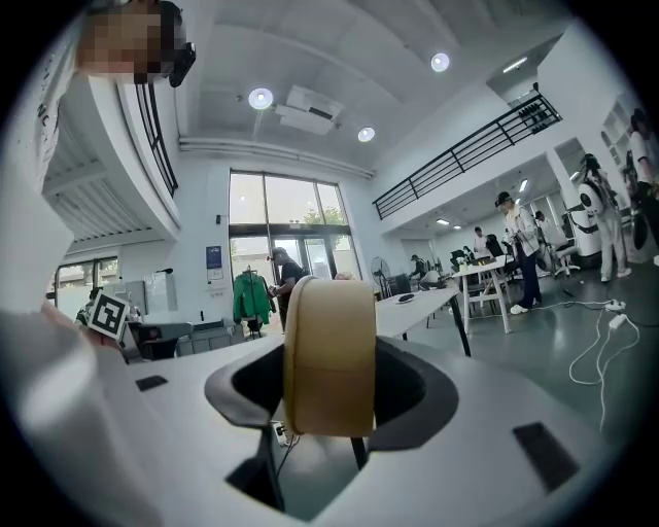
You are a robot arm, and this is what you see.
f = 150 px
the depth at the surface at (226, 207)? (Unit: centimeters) Approx. 283.5cm
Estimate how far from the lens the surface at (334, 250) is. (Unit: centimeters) Approx. 424.2cm
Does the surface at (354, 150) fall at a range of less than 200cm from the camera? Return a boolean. False
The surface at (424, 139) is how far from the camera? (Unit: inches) Approx. 130.0in
